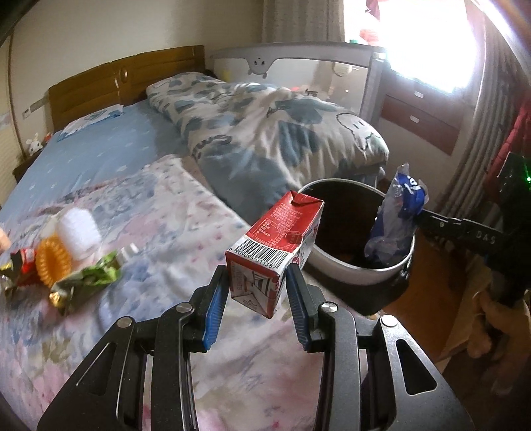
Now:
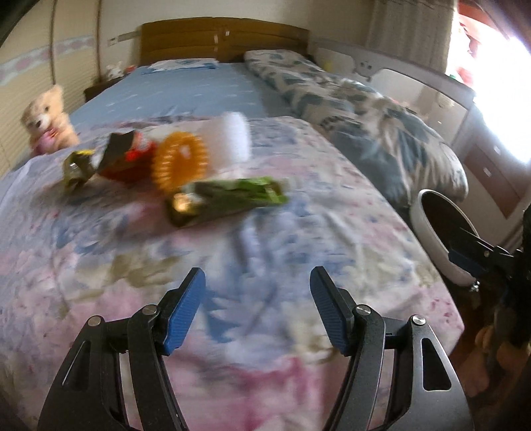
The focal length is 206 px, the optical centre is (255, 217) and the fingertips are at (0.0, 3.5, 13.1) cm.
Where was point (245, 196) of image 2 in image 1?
[91, 281]
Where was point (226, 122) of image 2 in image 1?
[68, 218]
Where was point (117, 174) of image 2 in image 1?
[25, 282]
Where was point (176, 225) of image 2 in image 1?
[62, 314]
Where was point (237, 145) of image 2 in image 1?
[80, 236]
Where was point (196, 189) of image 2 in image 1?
[60, 287]
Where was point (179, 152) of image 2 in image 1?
[48, 256]
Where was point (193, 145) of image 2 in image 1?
[52, 249]
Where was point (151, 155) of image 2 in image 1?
[35, 265]
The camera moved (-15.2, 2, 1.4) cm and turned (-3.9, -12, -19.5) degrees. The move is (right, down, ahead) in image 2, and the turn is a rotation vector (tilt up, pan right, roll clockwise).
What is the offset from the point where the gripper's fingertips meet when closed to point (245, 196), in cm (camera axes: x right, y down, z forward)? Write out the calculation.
Same point in image 1: (91, 281)
Lens distortion: too large to triangulate
Estimated depth ≈ 19.7 cm
Right of the camera = (x − centre x) × depth ÷ focal length = (245 − 255) × 19.7 ÷ 206 = -1.0 cm
Down from the camera = (y − centre y) × depth ÷ focal length = (196 − 217) × 19.7 ÷ 206 = -2.0 cm
Offset = (right, down, depth) − fingertips = (-1.0, -2.0, 19.7) − (0.0, 3.5, 13.1) = (-1.0, -5.5, 6.6) cm
If I closed now, would that point be between the fingertips? no
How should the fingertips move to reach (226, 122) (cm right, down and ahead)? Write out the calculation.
Same point in image 1: (68, 218)
Lens distortion: too large to triangulate
Estimated depth ≈ 19.7 cm
Right of the camera ≈ -3.0 cm
Down from the camera ≈ -10.0 cm
Offset = (right, down, depth) − fingertips = (-3.0, -10.0, 19.7) − (0.0, 3.5, 13.1) = (-3.0, -13.5, 6.6) cm
If I closed now, would that point be between the fingertips? no
